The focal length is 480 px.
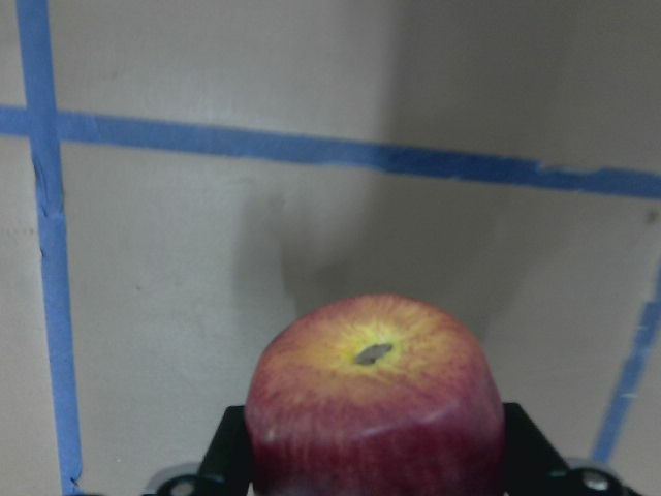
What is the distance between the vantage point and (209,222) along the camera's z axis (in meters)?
0.178

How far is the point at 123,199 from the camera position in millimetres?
174

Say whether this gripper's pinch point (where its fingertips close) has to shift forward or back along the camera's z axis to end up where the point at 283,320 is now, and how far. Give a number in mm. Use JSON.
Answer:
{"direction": "forward", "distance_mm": 33}

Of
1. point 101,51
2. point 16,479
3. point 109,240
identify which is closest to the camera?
point 101,51

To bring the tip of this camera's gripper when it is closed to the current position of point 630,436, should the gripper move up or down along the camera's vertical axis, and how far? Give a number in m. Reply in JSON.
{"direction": "down", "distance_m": 0.029}

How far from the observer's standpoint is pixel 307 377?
14.2 centimetres

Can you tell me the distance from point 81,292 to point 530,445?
0.165 m

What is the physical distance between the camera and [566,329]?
0.200 metres

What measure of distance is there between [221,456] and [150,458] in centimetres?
11.5

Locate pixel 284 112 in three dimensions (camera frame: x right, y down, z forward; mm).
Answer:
(-17, -48, 166)

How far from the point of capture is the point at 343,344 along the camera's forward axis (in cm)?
15.6

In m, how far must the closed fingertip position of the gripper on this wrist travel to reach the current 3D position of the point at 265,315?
0.060

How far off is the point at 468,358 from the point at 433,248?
0.053m

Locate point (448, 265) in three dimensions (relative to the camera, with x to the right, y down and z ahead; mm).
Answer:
(45, 6, 188)

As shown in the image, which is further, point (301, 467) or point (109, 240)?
point (109, 240)

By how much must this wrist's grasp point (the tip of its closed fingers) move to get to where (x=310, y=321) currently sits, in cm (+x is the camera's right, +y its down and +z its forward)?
(-2.1, -3.2, 0.9)

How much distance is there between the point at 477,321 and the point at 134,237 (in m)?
0.139

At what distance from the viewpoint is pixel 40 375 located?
197 millimetres

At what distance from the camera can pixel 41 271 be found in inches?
7.17

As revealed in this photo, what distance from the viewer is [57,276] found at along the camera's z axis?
183 millimetres

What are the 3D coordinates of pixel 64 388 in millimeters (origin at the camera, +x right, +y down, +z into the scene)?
(-112, 58, 200)

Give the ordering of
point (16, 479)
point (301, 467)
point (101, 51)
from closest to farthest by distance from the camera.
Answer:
point (301, 467) < point (101, 51) < point (16, 479)

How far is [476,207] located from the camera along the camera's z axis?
18.0cm

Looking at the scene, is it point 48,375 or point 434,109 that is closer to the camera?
point 434,109

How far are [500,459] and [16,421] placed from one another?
0.196 meters

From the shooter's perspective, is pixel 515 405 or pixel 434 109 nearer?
pixel 515 405

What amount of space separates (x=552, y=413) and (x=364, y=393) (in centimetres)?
12.5
